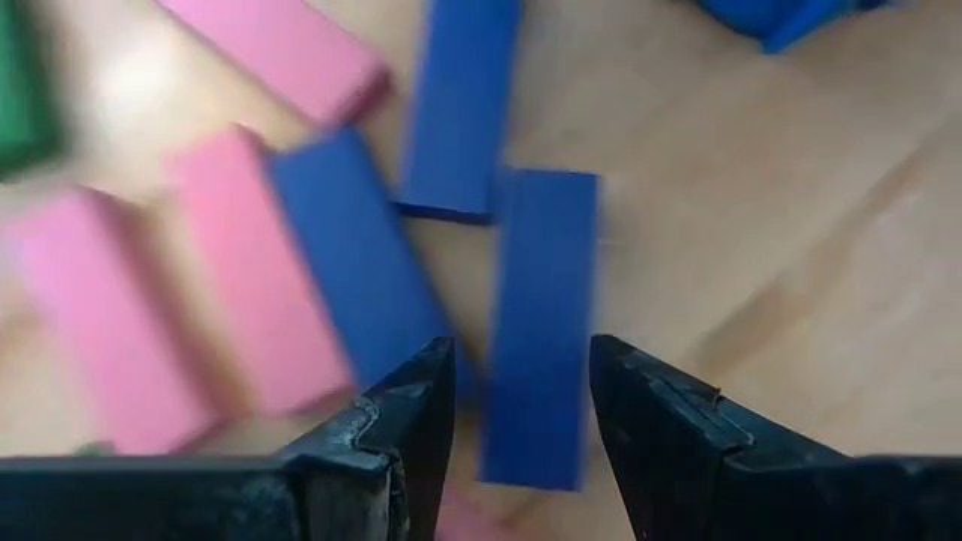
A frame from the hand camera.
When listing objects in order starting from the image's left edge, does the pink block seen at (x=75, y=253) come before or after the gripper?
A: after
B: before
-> B
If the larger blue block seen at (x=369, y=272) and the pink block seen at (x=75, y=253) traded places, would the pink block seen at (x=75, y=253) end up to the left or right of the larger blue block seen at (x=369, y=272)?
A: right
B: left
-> A
